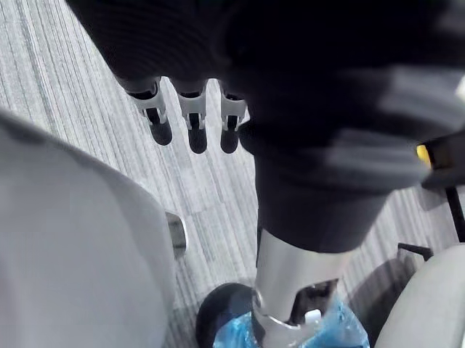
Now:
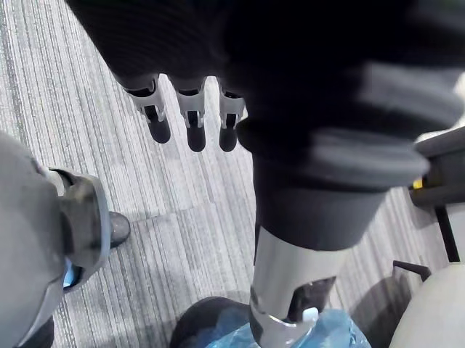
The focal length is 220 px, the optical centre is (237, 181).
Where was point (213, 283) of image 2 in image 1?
[227, 272]
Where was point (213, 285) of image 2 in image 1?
[227, 273]
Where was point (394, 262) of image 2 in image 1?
[399, 244]
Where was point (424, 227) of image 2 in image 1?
[433, 208]
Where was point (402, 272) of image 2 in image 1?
[407, 254]
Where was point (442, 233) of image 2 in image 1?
[451, 213]
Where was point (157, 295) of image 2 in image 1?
[180, 284]
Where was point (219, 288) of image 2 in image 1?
[232, 276]
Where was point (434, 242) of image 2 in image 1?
[443, 222]
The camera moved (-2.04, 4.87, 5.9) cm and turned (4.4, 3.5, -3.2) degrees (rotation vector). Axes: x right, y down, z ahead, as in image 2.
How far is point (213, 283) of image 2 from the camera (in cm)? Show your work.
In image 1: (227, 272)
Lens distortion: small
Without the rotation = (227, 272) rotated by (-4.4, -3.5, 3.2) degrees = (207, 292)
Parallax in y = 292 - 283 = 9 px, too small to triangulate
Depth ~ 46.1 cm
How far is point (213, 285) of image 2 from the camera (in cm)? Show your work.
In image 1: (227, 273)
Lens distortion: small
Without the rotation = (227, 273) rotated by (-4.4, -3.5, 3.2) degrees = (207, 293)
Parallax in y = 293 - 285 = 8 px, too small to triangulate
Depth ~ 46.1 cm
